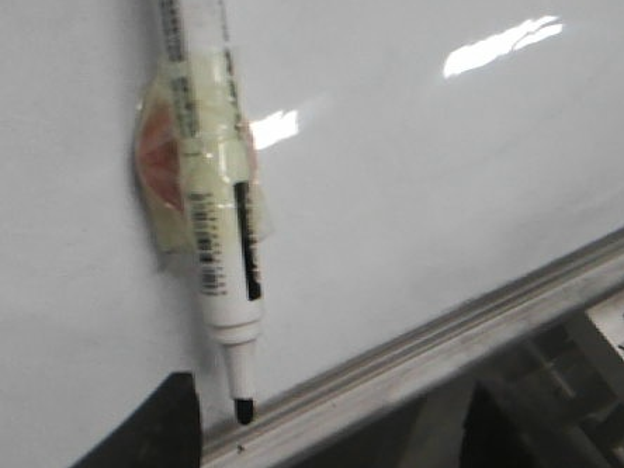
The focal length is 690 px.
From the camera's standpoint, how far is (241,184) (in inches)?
6.38

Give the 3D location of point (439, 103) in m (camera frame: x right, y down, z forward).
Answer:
(0.038, -0.039, 0.204)

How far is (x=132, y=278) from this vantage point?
176 mm

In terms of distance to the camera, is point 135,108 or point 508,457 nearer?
point 508,457

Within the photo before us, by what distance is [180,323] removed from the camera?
0.182 m

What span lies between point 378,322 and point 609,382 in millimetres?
246

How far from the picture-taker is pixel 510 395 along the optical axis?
0.104 metres

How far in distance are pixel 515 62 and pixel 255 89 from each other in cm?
8.6

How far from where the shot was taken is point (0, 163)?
161 mm

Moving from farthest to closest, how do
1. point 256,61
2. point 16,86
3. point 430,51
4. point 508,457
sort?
1. point 430,51
2. point 256,61
3. point 16,86
4. point 508,457

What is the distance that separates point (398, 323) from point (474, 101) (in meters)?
0.071

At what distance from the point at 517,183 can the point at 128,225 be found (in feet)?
0.398

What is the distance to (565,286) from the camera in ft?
0.759

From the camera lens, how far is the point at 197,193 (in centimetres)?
16.0

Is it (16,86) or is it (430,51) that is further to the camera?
(430,51)

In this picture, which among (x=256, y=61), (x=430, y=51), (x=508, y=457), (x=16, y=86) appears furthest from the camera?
(x=430, y=51)

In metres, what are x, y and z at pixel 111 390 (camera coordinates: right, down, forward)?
(-0.050, 0.039, 0.176)

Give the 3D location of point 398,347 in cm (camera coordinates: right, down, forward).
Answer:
(2.6, 3.4, 20.9)

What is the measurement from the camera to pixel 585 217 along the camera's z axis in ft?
0.768

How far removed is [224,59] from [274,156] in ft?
0.112

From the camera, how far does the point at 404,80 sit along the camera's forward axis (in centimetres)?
19.9

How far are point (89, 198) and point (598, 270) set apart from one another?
16.7cm

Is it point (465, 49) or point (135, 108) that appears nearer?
point (135, 108)
